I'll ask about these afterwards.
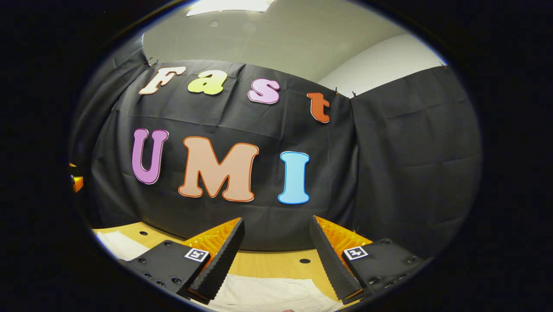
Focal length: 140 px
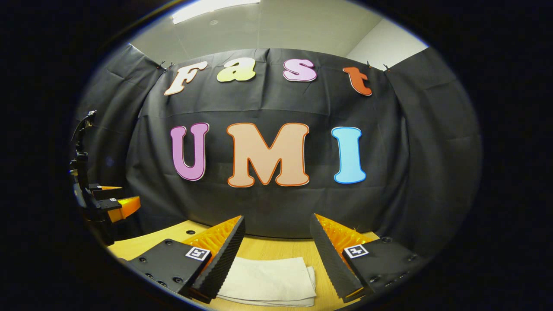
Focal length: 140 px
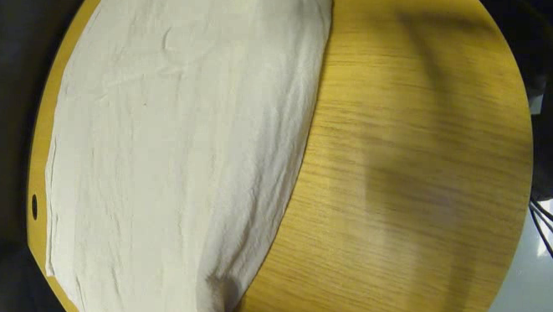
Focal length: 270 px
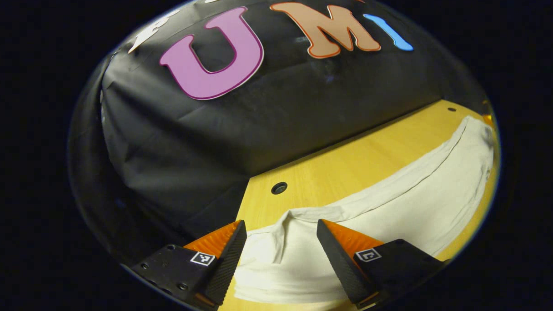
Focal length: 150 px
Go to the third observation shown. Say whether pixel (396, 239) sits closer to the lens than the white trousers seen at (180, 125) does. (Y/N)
Y
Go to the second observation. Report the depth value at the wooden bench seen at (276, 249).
51.0 cm
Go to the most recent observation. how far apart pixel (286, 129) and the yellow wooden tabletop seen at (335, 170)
20.0 cm
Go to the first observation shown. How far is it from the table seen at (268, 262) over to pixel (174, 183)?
62.0 cm
